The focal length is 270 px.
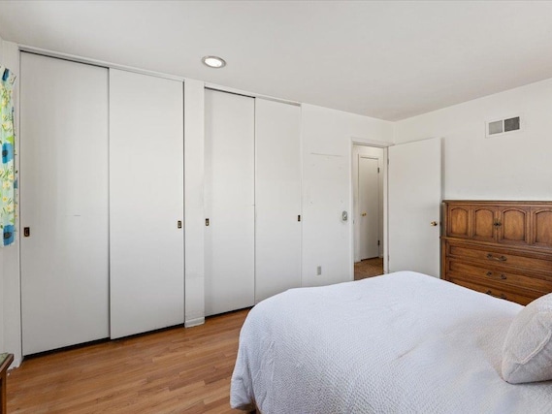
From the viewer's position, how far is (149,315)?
250 centimetres

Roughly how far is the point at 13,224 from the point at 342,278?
328cm

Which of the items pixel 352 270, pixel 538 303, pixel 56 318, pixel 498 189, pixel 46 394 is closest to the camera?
pixel 538 303

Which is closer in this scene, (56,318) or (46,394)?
(46,394)

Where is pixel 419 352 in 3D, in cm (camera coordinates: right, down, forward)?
(51, 51, 94)

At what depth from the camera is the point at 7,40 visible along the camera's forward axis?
6.50 feet

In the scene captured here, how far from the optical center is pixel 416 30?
181cm

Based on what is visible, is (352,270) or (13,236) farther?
(352,270)

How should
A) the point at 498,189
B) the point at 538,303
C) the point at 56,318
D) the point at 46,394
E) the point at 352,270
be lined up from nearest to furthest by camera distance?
the point at 538,303 < the point at 46,394 < the point at 56,318 < the point at 498,189 < the point at 352,270

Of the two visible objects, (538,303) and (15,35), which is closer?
(538,303)

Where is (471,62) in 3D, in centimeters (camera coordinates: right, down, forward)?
(163, -120, 222)

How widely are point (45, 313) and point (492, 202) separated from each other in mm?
4023

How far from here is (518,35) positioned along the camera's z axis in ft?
6.01

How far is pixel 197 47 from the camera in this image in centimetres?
205

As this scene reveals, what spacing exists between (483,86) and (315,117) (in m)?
1.74

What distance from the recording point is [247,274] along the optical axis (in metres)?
3.02

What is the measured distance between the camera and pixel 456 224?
2877mm

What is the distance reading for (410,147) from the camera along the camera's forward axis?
11.9ft

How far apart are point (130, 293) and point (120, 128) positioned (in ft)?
4.71

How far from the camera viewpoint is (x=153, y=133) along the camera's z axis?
248 cm

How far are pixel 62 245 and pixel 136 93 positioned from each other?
4.63 ft

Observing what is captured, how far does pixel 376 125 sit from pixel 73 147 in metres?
3.55

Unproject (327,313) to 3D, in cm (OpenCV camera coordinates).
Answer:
(25, 51, 128)
